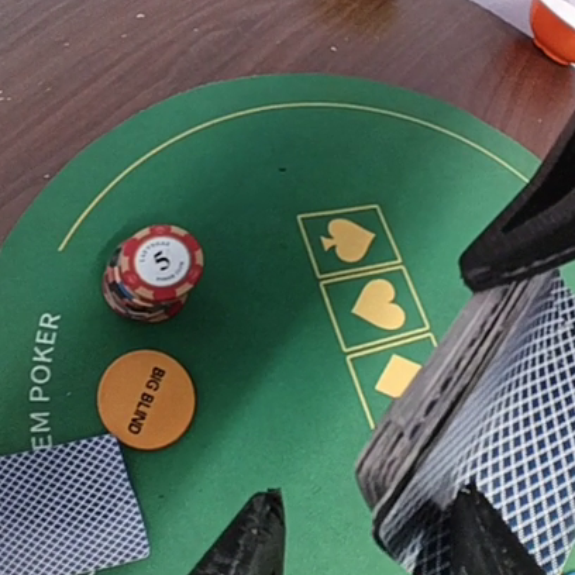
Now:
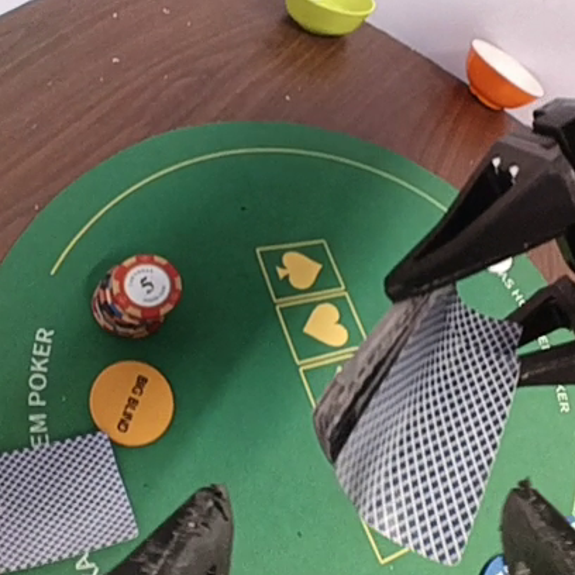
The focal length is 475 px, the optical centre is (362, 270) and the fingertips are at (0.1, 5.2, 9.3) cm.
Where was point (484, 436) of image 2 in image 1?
out of view
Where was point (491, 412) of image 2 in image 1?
out of view
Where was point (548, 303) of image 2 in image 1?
out of view
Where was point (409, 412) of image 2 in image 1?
[497, 432]
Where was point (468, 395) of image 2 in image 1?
[573, 410]
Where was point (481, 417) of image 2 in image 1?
out of view
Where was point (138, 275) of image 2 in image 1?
[152, 249]
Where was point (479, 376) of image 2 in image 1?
out of view
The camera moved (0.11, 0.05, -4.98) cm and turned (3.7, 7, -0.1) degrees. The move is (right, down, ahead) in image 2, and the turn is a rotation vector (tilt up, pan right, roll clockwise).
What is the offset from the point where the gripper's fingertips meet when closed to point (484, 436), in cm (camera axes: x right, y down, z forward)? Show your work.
Match in image 1: out of view, so can't triangulate
Depth by eye: about 14.9 cm
Right of the camera: about 4.1 cm
Down from the camera: about 5.5 cm
Offset = (right, down, depth) - fingertips = (4.1, 5.5, 14.9) - (0.1, 5.2, 9.3) = (4.0, 0.3, 5.6) cm
Would the fingertips close on that exact spot? no
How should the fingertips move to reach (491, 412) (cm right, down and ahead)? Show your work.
Match in image 1: out of view, so can't triangulate
Depth by eye: about 15.6 cm
Right of the camera: about 4.5 cm
Down from the camera: about 4.9 cm
Offset = (right, down, depth) - fingertips = (4.5, 4.9, 15.6) - (0.1, 5.2, 9.3) = (4.4, -0.3, 6.3) cm
Would the fingertips close on that exact spot? no
